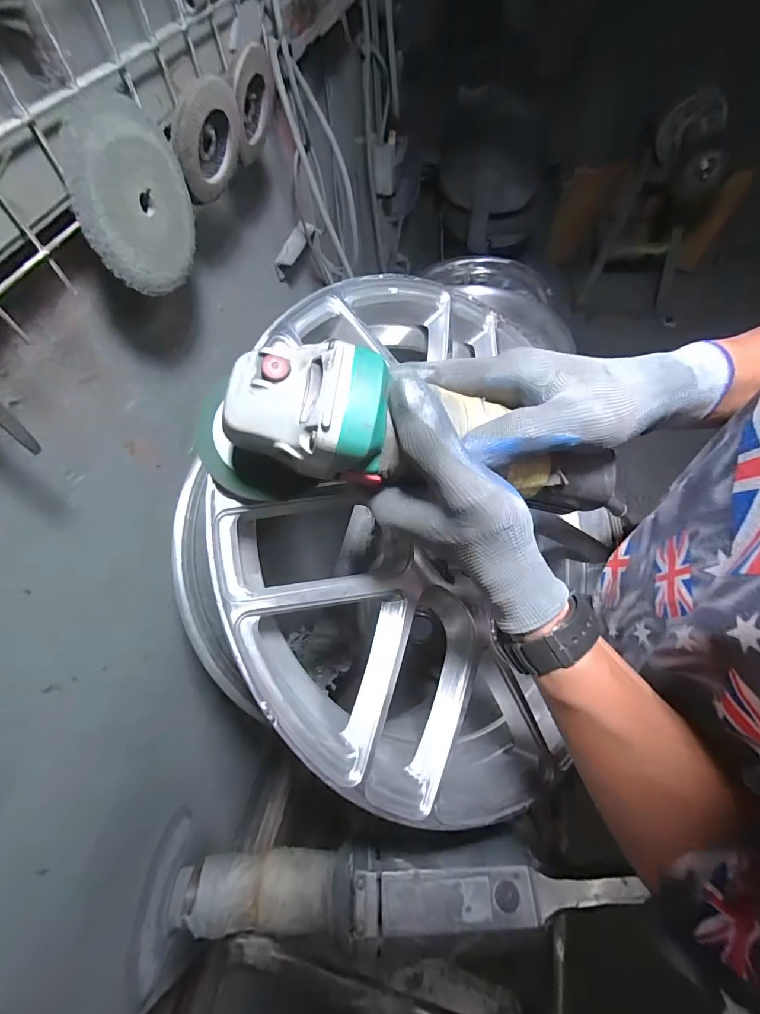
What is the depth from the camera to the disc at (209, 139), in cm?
37.8
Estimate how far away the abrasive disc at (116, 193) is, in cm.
32.8
